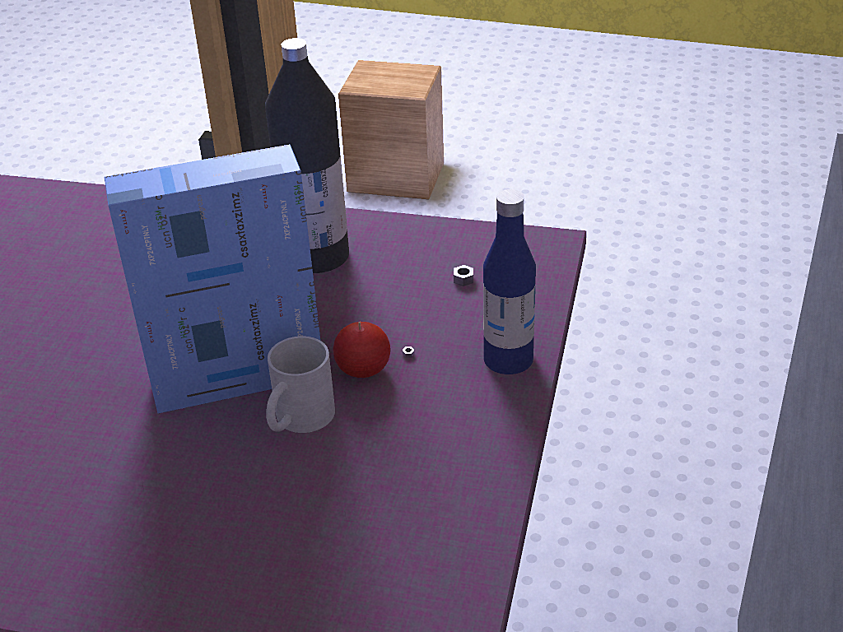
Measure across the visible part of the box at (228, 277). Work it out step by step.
Actual size ≈ 19.9 cm
Endpoints: (129, 295), (311, 263)
Size in pixels = sqrt((311 - 129)^2 + (295 - 263)^2) = 185 px
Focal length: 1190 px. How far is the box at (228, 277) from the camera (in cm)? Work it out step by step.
Distance = focal length * actual size / size in pixels = 1190 * 19.9 / 185 = 128.0 cm
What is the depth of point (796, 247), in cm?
295.6
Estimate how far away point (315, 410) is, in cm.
133.1
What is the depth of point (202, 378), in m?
1.367
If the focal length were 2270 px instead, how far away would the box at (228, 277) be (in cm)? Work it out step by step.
Distance = focal length * actual size / size in pixels = 2270 * 19.9 / 185 = 244.2 cm
